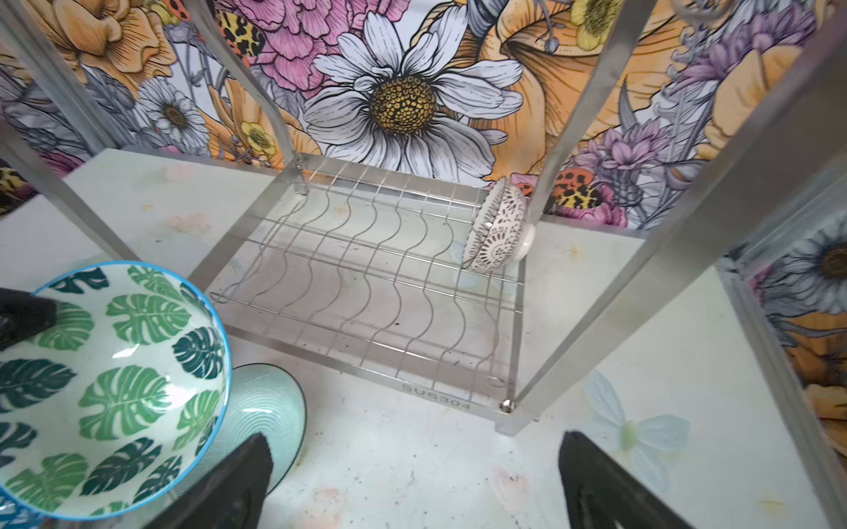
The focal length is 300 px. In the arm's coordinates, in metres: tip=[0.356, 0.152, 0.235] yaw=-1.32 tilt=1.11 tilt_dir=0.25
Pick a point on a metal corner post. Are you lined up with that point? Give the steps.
Metal corner post: at (751, 179)
Going straight down, the gripper lands at: (413, 495)
Error right in the picture ≈ 0.098 m
Error up in the picture ≈ 0.056 m
Picture right, in the arm's axes = (cos(yaw), sin(yaw)) = (cos(-1.32), sin(-1.32)) = (0.248, -0.969)
Picture up, in the arm's axes = (-sin(yaw), cos(yaw)) = (0.969, 0.248)
Move = error right * picture right + error up * picture up = 0.098 * (0.248, -0.969) + 0.056 * (0.969, 0.248) = (0.079, -0.081) m
Goal = tip + move = (0.356, 0.152) + (0.079, -0.081) = (0.435, 0.071) m
Length of the move = sqrt(0.079^2 + (-0.081)^2) = 0.113 m
Lined up (within 0.02 m)? 0.113 >= 0.02, so no
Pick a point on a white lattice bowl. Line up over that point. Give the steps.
White lattice bowl: at (501, 236)
Going straight down, the gripper lands at: (413, 495)
Error right in the picture ≈ 0.094 m
Error up in the picture ≈ 0.205 m
Picture right, in the arm's axes = (cos(yaw), sin(yaw)) = (cos(-1.32), sin(-1.32)) = (0.248, -0.969)
Picture up, in the arm's axes = (-sin(yaw), cos(yaw)) = (0.969, 0.248)
Move = error right * picture right + error up * picture up = 0.094 * (0.248, -0.969) + 0.205 * (0.969, 0.248) = (0.222, -0.040) m
Goal = tip + move = (0.356, 0.152) + (0.222, -0.040) = (0.578, 0.112) m
Length of the move = sqrt(0.222^2 + (-0.040)^2) = 0.226 m
Lined up already (within 0.02 m)? 0.226 >= 0.02, so no
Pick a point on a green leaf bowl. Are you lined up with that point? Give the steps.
Green leaf bowl: at (116, 384)
Going straight down, the gripper lands at: (413, 495)
Error right in the picture ≈ -0.193 m
Error up in the picture ≈ 0.050 m
Picture right, in the arm's axes = (cos(yaw), sin(yaw)) = (cos(-1.32), sin(-1.32)) = (0.248, -0.969)
Picture up, in the arm's axes = (-sin(yaw), cos(yaw)) = (0.969, 0.248)
Move = error right * picture right + error up * picture up = -0.193 * (0.248, -0.969) + 0.050 * (0.969, 0.248) = (0.001, 0.199) m
Goal = tip + move = (0.356, 0.152) + (0.001, 0.199) = (0.357, 0.351) m
Length of the move = sqrt(0.001^2 + 0.199^2) = 0.199 m
Lined up (within 0.02 m)? 0.199 >= 0.02, so no
